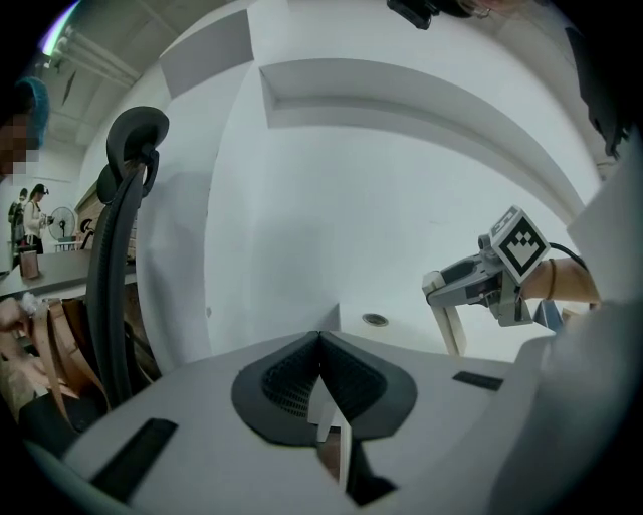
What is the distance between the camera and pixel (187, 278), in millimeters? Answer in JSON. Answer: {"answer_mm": 292}
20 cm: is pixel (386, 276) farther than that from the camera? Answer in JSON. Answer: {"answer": true}
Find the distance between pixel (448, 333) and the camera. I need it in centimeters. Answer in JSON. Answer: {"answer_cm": 18}
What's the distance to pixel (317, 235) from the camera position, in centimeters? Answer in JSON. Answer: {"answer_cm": 44}
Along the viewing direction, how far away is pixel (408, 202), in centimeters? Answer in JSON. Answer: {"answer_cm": 40}
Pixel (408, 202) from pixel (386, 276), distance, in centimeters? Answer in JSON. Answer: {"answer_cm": 23}
